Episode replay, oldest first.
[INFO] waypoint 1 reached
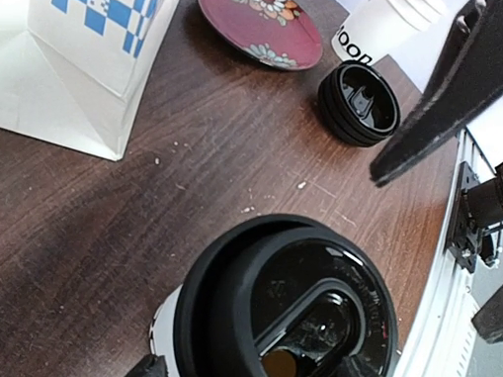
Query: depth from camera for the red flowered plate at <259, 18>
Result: about 348 mm
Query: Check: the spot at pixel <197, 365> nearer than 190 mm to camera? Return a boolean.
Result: true
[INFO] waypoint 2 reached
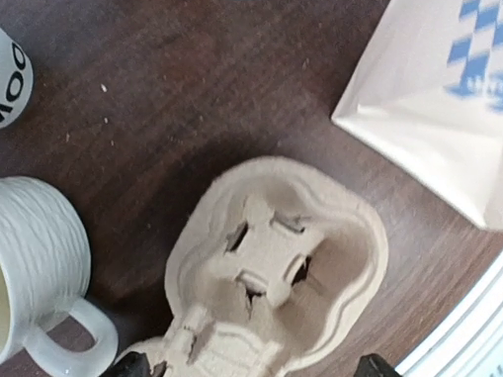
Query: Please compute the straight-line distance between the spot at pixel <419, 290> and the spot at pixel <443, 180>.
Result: about 81 mm
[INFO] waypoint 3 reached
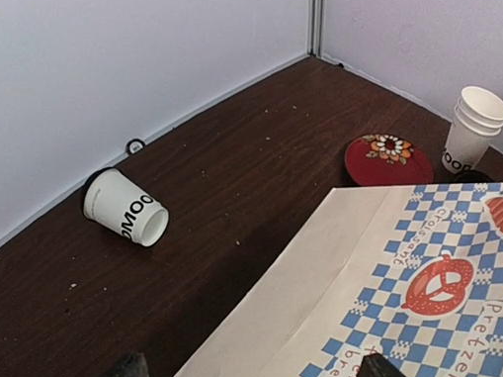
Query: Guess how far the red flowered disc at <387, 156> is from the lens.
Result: about 549 mm
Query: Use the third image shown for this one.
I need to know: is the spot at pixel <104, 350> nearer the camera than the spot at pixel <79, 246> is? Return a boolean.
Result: true
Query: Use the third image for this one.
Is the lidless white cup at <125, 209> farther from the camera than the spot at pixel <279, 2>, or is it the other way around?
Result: the spot at pixel <279, 2>
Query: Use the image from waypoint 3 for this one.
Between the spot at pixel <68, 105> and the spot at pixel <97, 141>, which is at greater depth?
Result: the spot at pixel <97, 141>
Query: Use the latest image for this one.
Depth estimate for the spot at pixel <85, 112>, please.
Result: about 526 mm
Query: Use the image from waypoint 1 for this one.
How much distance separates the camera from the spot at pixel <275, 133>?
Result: about 294 mm
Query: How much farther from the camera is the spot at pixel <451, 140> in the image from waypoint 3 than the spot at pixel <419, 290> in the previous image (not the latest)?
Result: 284 mm
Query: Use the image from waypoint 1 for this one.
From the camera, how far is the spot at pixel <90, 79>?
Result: about 151 mm
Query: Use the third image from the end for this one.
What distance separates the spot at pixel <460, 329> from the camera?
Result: about 322 mm
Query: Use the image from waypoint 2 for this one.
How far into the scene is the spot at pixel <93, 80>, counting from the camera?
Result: about 192 mm
